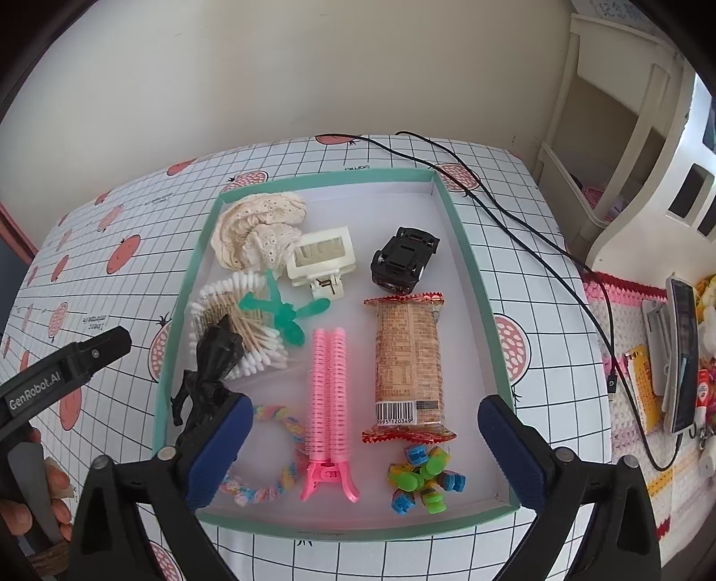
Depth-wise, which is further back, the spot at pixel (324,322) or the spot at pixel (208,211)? spot at pixel (208,211)
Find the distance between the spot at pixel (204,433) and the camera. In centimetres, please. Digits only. 7.3
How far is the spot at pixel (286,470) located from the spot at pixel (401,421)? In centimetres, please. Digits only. 7.7
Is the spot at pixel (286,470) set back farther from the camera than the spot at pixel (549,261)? Nope
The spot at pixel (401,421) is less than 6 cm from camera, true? Nope
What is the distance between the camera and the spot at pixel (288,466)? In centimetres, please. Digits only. 14.7
